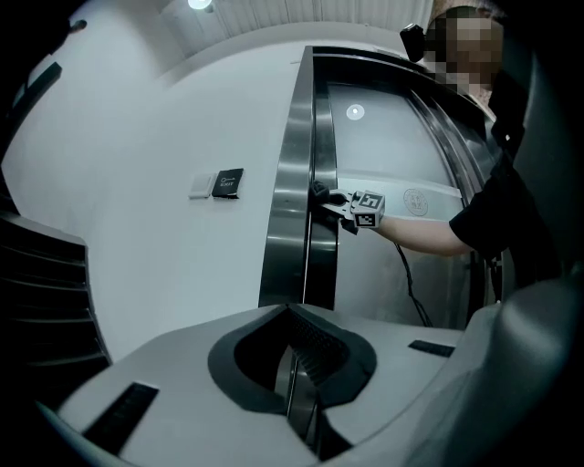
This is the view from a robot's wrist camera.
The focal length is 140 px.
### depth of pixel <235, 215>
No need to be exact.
331 mm, roughly.

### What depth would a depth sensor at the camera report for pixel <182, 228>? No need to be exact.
350 mm or so.

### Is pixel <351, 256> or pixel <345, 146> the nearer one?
It looks like pixel <351, 256> is nearer.

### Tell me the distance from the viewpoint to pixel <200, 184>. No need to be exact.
374 mm from the camera.

